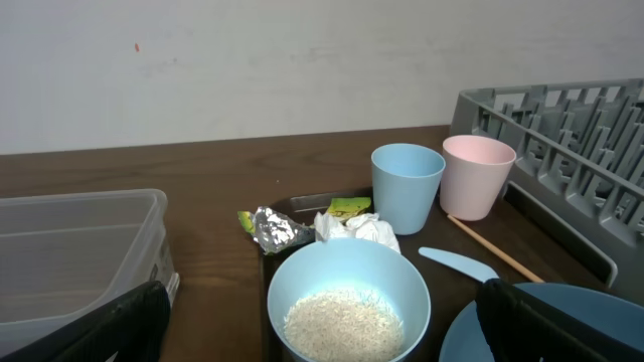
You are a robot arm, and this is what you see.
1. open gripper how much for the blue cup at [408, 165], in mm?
63 mm
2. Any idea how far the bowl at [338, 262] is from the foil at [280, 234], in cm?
7.5 cm
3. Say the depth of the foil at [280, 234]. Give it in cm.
33.1 cm
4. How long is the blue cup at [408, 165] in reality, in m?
0.099 m
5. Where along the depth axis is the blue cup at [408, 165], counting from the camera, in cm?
36.8 cm
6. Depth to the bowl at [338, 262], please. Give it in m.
0.285 m
